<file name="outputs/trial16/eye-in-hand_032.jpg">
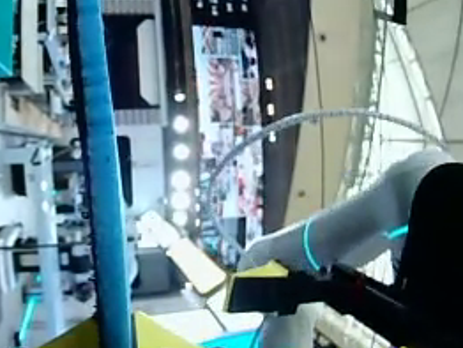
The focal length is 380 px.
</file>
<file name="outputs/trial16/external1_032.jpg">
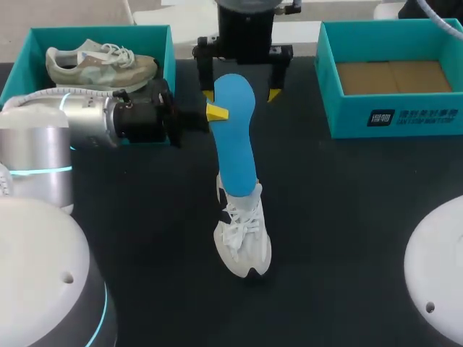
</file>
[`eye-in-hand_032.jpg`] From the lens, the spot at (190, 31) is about 21.4ft away.
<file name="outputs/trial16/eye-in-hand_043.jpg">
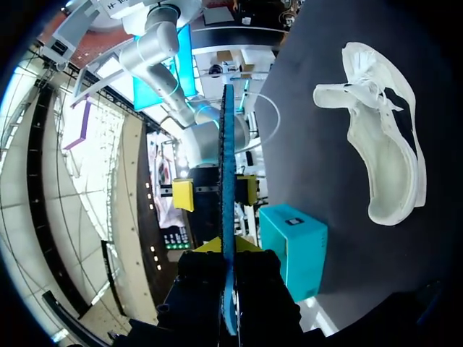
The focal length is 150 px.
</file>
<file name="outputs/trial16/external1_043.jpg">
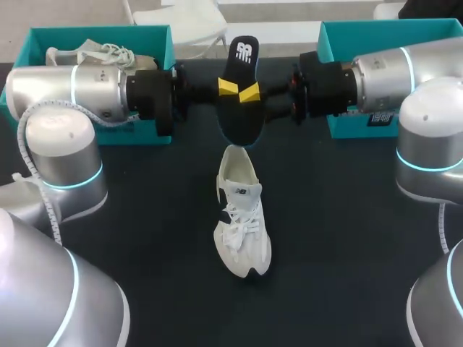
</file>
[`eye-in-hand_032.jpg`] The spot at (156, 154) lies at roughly 21.9ft from the camera.
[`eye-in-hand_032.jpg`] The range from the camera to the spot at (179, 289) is 19.8ft.
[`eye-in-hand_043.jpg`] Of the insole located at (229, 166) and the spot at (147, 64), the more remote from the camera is the spot at (147, 64).
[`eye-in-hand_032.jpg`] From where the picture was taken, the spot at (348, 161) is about 19.6ft away.
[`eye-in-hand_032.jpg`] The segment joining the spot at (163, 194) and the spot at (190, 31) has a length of 10.1ft.
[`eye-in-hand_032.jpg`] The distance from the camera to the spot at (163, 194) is 22.2ft.
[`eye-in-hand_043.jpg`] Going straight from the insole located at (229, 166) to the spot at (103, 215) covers 19.6ft.
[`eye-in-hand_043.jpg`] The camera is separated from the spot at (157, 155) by 20.1ft.
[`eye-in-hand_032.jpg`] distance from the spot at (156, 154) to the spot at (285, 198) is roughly 8.2ft
